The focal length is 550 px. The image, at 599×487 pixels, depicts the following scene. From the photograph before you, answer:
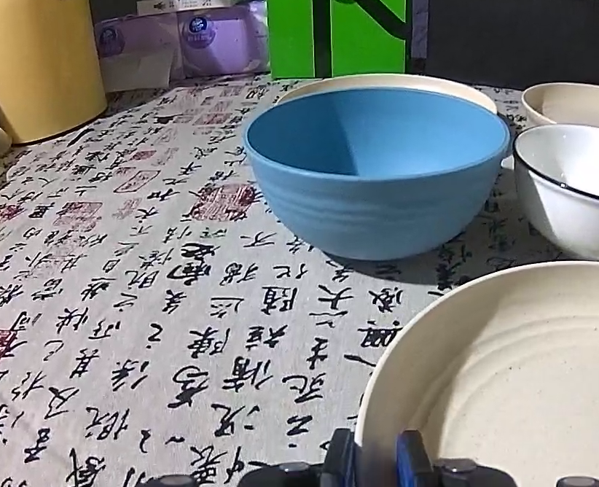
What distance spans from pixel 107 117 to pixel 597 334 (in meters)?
0.60

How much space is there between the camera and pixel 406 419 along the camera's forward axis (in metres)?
0.18

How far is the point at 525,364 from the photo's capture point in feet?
0.66

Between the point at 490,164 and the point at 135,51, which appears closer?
the point at 490,164

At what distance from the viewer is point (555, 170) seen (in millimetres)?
339

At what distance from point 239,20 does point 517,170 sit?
1.707 feet

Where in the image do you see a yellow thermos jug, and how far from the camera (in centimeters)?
[36, 21], 53.6 centimeters

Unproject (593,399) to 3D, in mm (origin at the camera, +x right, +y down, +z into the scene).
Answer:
(116, 60, 187)

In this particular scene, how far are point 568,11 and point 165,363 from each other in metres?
0.57

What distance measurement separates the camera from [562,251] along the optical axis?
312mm

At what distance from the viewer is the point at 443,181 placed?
0.25 metres

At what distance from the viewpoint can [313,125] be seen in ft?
1.21

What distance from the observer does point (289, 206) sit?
0.925 feet

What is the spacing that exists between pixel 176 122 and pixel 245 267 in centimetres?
31.6

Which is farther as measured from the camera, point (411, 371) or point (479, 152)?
point (479, 152)

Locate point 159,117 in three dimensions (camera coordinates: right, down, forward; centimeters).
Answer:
(-16.3, -14.6, 60.5)

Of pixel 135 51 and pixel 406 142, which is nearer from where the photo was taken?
pixel 406 142

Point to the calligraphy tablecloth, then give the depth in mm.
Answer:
(90, 349), 277 mm

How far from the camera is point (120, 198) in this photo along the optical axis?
16.98 inches
